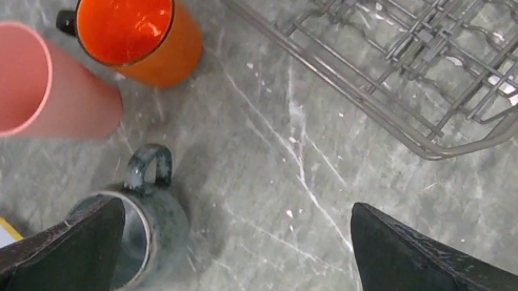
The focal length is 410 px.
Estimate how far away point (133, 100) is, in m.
0.42
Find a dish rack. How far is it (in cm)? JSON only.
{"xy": [434, 13], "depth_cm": 35.9}
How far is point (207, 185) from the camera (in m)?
0.40
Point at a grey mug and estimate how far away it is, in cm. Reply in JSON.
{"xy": [155, 220], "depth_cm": 32.1}
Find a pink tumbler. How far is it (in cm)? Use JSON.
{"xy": [20, 86], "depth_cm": 35.6}
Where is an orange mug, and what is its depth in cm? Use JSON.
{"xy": [130, 21], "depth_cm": 39.5}
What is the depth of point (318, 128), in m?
0.38
